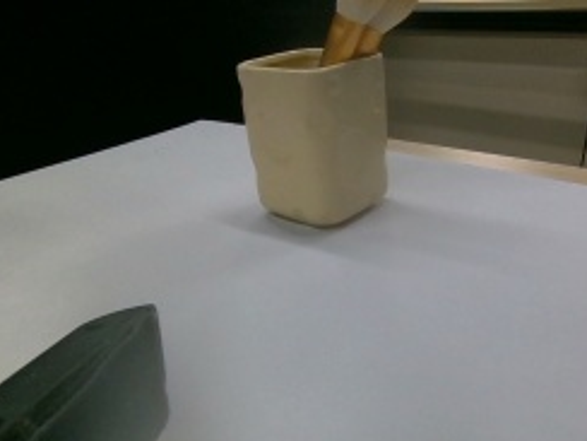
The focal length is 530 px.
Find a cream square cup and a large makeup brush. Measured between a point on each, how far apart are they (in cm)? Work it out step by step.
Cream square cup: at (316, 114), depth ≈ 32.9 cm
Large makeup brush: at (338, 51), depth ≈ 34.8 cm
Offset across the image ≈ 5.0 cm
Depth offset = 34.8 − 32.9 = 1.9 cm
Distance = √(offset across the image² + depth offset²) = √(5.0² + 1.9²) = 5.3 cm
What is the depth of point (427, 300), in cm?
29.1
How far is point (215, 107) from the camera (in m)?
1.232
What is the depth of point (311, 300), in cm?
29.8
